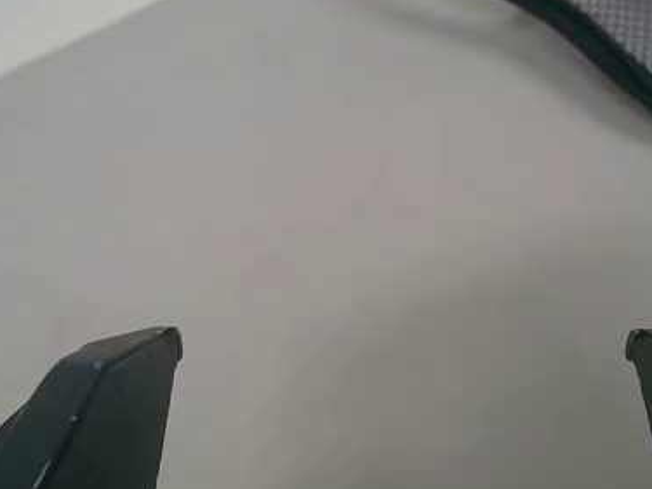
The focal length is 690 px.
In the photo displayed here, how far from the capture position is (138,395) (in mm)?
83

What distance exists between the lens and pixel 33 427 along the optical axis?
0.067 meters

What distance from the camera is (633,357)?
0.337 ft

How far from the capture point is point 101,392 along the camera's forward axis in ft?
0.238

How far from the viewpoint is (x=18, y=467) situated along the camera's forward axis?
0.206 ft

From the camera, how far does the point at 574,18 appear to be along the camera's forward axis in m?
0.252
